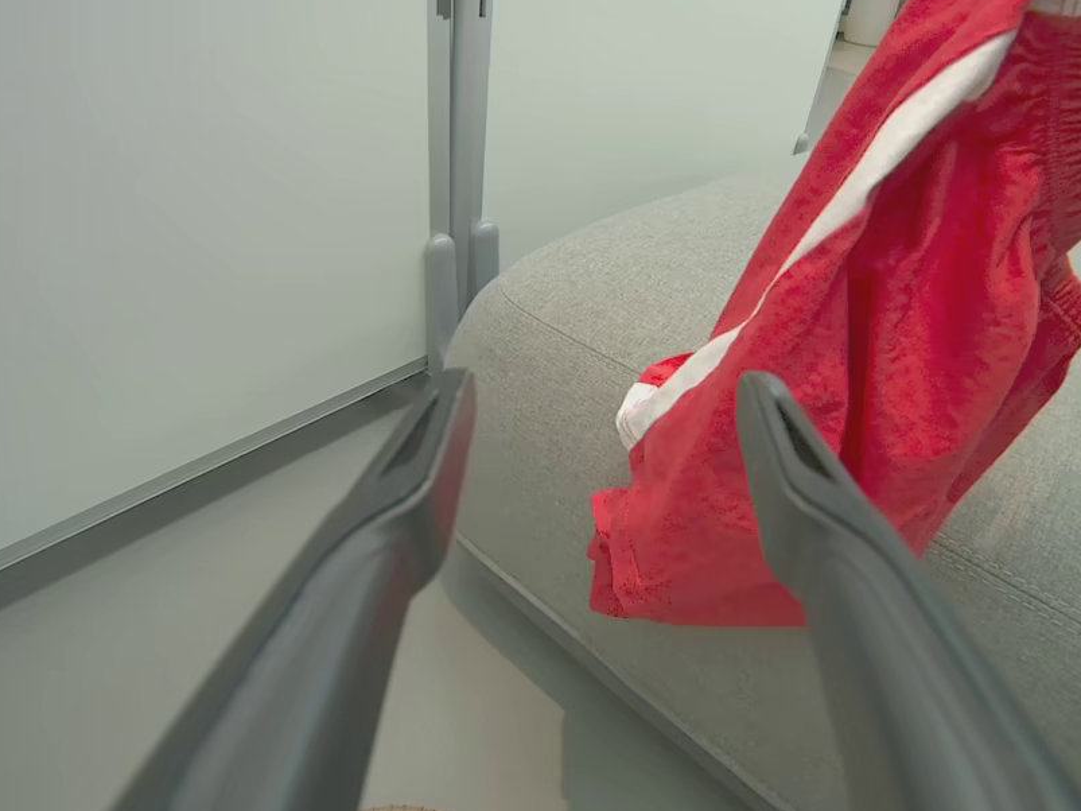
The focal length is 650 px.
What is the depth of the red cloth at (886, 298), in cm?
24.8
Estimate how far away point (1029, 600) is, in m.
0.30
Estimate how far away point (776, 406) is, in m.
0.10
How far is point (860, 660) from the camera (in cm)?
6.7
